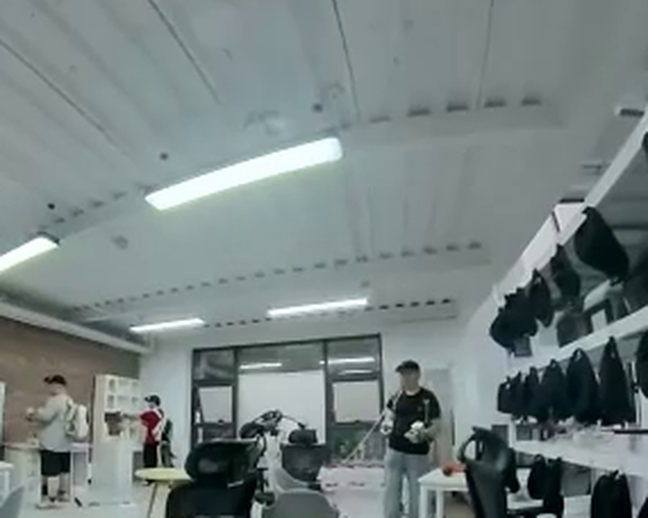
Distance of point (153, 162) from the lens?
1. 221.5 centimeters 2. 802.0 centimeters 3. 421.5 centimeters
1
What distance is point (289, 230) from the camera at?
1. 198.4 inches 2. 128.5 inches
2
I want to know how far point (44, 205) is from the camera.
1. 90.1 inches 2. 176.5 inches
1
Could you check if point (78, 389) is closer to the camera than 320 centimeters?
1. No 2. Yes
1
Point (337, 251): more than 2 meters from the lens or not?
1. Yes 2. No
1
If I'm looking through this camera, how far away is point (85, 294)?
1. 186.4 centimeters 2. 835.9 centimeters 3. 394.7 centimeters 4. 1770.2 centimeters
3
